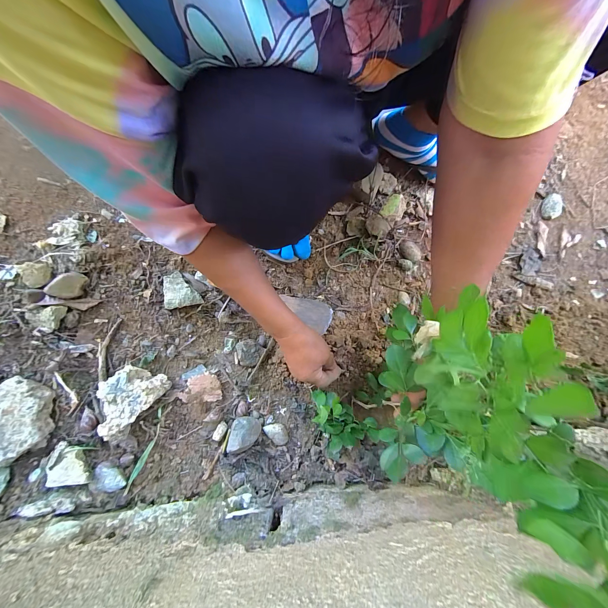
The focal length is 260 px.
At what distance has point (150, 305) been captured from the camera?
0.476 metres

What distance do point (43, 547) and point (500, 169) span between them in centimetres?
60.2

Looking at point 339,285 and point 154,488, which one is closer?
point 154,488

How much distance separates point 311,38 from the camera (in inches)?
5.96

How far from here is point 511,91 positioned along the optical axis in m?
0.176

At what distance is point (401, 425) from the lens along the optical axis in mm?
360

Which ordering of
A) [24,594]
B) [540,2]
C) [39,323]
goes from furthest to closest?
[39,323] → [24,594] → [540,2]

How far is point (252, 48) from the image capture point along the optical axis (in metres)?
0.138

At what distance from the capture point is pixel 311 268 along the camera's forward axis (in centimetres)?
53.2

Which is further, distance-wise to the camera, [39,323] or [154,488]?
[39,323]

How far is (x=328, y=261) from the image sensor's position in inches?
21.36

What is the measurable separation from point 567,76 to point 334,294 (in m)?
0.401

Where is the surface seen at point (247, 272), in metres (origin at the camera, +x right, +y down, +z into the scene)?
(-0.072, -0.040, 0.333)

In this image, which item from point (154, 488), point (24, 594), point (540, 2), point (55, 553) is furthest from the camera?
point (154, 488)

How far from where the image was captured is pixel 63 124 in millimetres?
169

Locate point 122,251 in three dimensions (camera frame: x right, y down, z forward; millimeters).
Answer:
(-333, -97, 479)

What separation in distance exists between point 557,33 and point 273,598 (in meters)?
0.431

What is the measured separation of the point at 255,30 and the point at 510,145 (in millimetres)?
203

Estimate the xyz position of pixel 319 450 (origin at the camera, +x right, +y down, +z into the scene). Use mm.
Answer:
(26, 245, 438)

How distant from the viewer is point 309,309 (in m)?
0.511

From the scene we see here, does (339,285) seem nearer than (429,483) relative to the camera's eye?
No

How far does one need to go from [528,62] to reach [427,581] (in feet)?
1.263

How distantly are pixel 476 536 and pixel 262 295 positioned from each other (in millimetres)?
347
